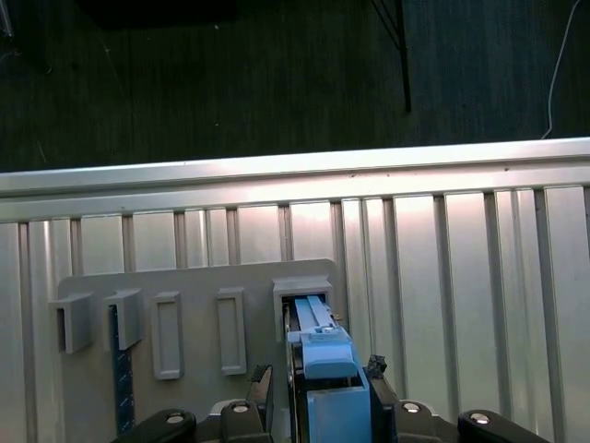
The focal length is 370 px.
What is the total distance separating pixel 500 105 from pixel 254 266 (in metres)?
1.171

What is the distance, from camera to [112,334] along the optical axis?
24.0cm

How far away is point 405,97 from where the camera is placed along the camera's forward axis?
3.672 feet

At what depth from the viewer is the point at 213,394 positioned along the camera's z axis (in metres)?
0.261

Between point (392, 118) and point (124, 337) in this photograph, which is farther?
point (392, 118)

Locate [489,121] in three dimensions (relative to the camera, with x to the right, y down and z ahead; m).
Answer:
(0.609, -0.327, 1.131)

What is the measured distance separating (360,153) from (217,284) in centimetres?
14.6

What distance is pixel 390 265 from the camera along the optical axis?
0.912 ft

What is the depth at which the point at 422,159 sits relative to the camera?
0.279m

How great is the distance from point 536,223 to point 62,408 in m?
0.386

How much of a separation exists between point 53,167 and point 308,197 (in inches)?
43.53

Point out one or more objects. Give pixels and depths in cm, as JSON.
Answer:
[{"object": "blue carrier", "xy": [326, 365], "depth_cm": 12.0}]

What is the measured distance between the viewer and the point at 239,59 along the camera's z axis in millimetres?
1106

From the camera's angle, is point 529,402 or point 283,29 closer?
point 529,402

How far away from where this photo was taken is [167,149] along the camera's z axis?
1.089m

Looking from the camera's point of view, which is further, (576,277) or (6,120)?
(6,120)

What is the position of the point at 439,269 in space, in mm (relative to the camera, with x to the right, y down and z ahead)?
(110, 33, 278)

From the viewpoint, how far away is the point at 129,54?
109.7 cm
